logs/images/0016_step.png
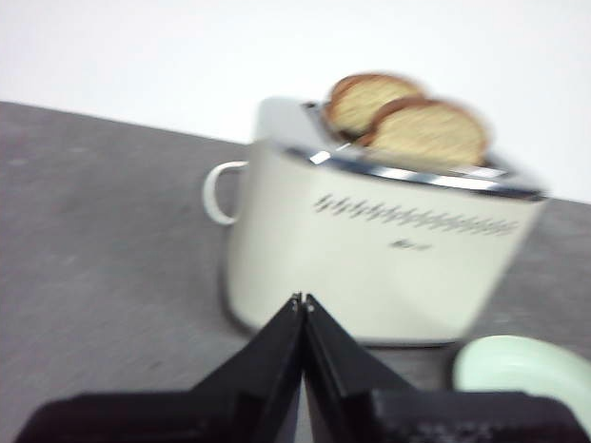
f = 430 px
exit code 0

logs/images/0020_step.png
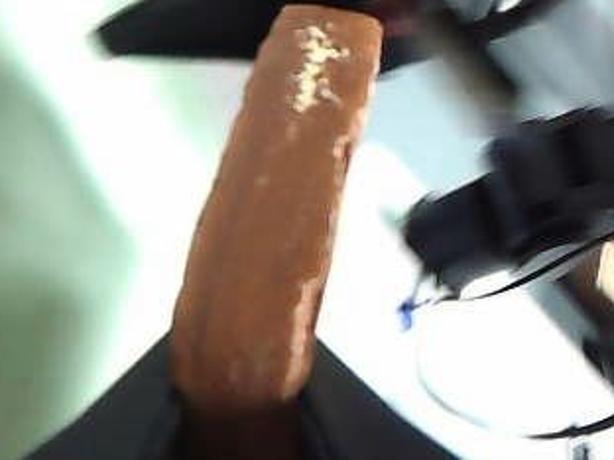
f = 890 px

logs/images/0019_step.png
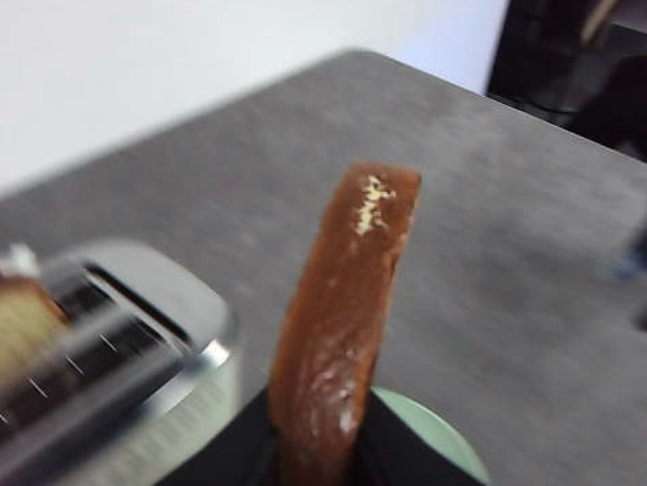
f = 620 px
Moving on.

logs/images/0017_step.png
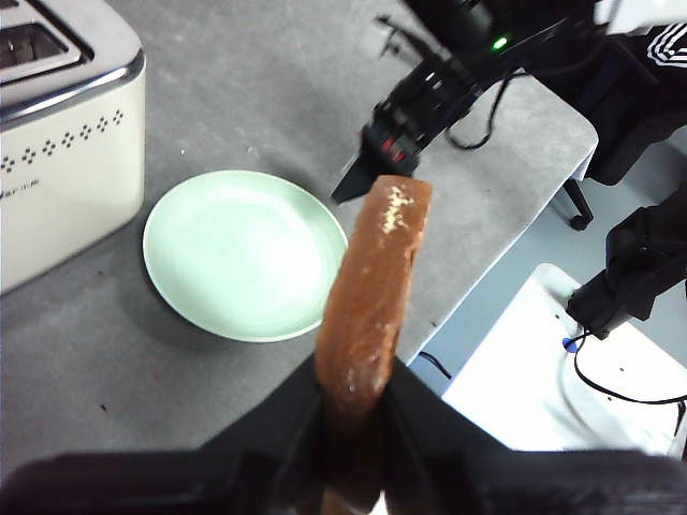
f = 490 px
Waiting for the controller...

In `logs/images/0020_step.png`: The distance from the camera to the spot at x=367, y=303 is 54.3 cm.
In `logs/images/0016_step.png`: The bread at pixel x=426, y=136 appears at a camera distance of 33.2 cm.
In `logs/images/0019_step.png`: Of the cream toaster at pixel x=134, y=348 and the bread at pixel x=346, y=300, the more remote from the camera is the cream toaster.
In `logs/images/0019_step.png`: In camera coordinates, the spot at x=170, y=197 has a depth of 81.3 cm.
